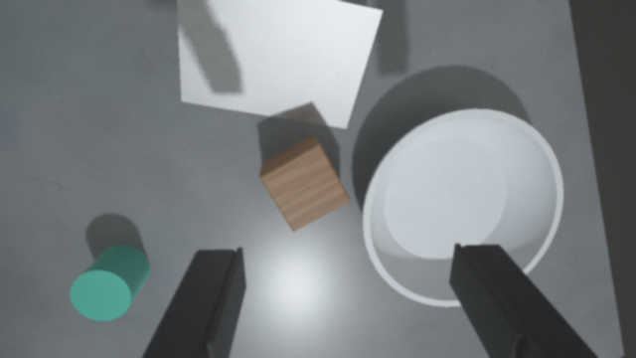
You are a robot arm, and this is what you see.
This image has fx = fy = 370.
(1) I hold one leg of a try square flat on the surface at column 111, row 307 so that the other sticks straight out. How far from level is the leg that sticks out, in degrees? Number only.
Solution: 90
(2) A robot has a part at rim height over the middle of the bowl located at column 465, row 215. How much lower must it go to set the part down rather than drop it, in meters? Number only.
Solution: 0.020
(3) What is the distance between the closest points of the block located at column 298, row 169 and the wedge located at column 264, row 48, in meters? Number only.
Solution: 0.005
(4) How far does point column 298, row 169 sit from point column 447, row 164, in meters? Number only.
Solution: 0.080
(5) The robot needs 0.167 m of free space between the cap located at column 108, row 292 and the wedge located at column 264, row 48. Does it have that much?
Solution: No.
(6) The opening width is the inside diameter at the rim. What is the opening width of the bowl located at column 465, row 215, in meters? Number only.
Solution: 0.091
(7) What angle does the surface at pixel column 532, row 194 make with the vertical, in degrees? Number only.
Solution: 35
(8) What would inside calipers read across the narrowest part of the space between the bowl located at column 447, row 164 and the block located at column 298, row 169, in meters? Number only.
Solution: 0.007
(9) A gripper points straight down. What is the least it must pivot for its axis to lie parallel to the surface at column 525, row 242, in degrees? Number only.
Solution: 27
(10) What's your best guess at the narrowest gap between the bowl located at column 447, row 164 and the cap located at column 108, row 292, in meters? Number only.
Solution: 0.108
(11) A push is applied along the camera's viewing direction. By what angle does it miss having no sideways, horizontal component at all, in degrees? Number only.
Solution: 16
